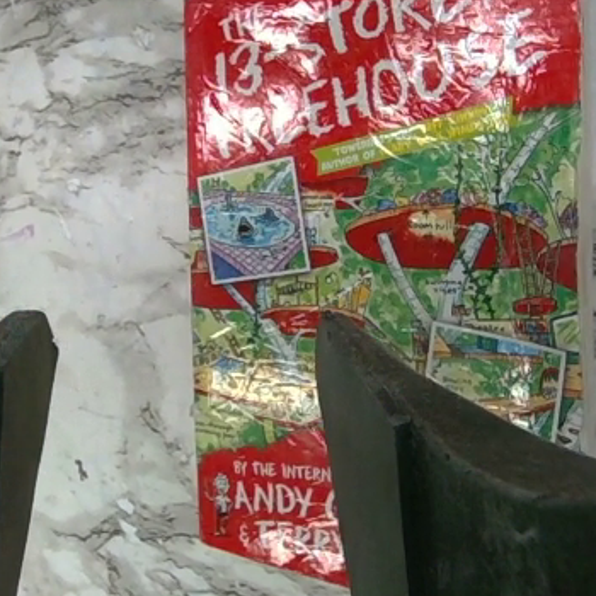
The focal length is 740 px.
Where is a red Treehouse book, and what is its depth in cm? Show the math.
Position in the image: (390, 171)
Edge pixels: (195, 252), (578, 242)
Size in the image = √((578 − 195)² + (252 − 242)²) = 383 px
Real size ≈ 12.3 cm
Depth = focal length × real size / size in the image = 740 × 12.3 / 383 = 23.8 cm
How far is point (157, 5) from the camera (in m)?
0.289
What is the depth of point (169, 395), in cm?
29.2
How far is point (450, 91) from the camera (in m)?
0.211
